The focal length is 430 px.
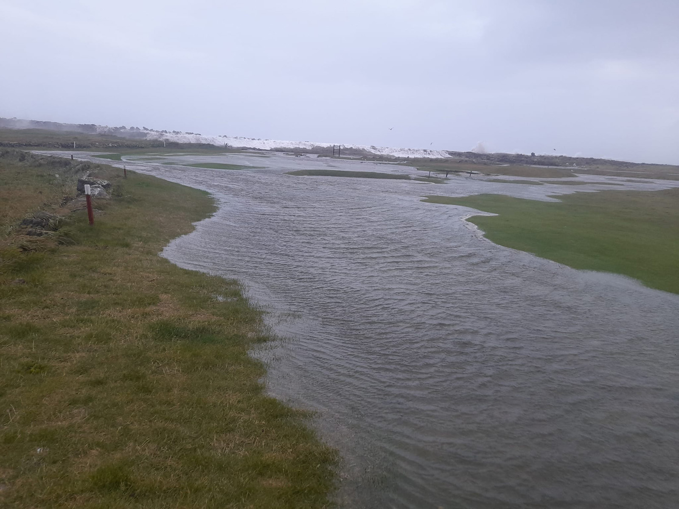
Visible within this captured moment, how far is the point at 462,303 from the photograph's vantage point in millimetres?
14203

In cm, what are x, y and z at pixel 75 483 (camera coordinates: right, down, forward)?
(-325, 282, 534)

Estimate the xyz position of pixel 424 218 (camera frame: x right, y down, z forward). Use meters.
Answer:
(6.01, -2.53, 30.66)

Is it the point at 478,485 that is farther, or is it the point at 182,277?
the point at 182,277

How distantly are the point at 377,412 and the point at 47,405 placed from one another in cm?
555

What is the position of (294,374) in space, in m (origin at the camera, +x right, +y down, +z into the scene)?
(-0.98, 2.63, 9.48)

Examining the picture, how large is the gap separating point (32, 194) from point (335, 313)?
24202 mm

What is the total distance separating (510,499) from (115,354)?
7603mm

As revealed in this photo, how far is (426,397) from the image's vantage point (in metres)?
8.90

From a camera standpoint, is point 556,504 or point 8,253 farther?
point 8,253

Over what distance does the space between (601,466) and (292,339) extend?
22.8ft

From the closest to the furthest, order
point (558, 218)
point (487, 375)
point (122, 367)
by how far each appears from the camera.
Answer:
point (122, 367)
point (487, 375)
point (558, 218)

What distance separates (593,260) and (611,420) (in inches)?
514

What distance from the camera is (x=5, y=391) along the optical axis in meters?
7.04

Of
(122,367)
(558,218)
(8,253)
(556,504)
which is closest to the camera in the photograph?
(556,504)

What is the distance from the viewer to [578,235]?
80.8 ft

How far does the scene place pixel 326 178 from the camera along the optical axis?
205ft

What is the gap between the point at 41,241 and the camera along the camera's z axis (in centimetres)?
1473

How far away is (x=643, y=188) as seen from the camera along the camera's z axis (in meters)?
66.0

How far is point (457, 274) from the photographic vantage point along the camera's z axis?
683 inches

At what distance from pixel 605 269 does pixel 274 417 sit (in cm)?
1662

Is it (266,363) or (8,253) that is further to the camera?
(8,253)

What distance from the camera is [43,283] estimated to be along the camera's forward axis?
11.8m
